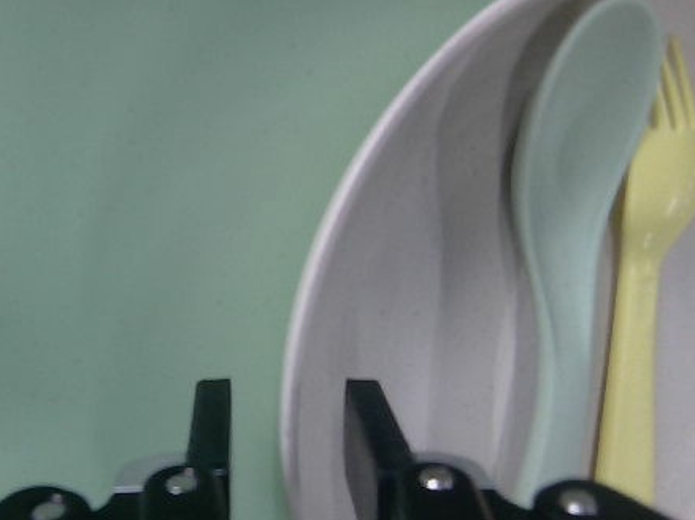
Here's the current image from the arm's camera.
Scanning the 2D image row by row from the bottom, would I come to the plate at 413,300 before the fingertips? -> No.
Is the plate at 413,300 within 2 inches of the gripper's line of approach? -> Yes.
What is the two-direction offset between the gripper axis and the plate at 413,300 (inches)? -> Right 1.1 inches / up 1.0 inches.
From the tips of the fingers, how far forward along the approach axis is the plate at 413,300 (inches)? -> About 0.4 inches.
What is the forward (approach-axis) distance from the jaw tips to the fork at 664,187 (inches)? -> About 1.0 inches.
